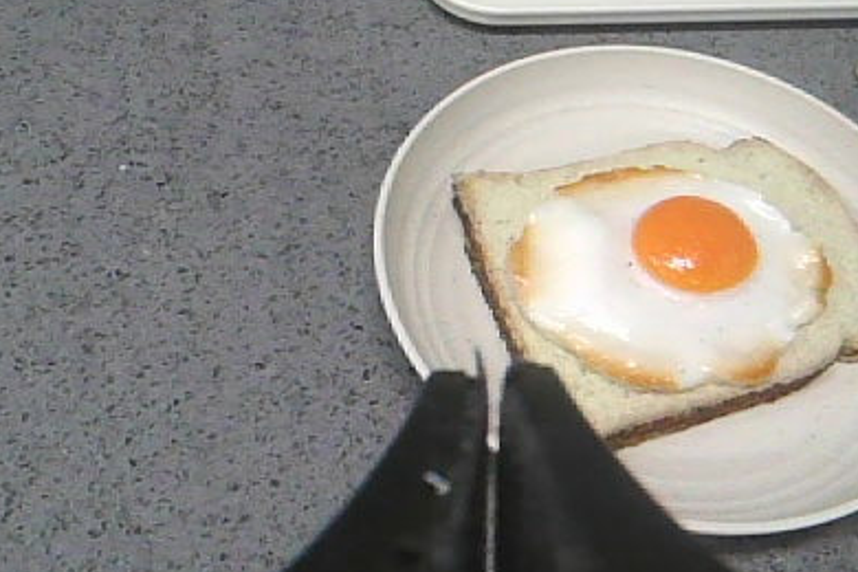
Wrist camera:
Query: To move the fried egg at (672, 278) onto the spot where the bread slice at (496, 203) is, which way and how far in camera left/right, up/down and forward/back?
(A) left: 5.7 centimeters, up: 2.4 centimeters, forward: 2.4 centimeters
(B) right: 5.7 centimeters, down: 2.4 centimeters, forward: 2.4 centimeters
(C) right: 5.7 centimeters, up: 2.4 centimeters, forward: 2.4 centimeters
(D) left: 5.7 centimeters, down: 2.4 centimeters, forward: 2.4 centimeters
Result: (A)
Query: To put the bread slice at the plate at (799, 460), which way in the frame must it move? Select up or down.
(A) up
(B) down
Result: (B)
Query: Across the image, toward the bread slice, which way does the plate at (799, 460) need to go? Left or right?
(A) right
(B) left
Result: (B)
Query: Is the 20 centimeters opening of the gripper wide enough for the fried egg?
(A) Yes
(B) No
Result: (A)
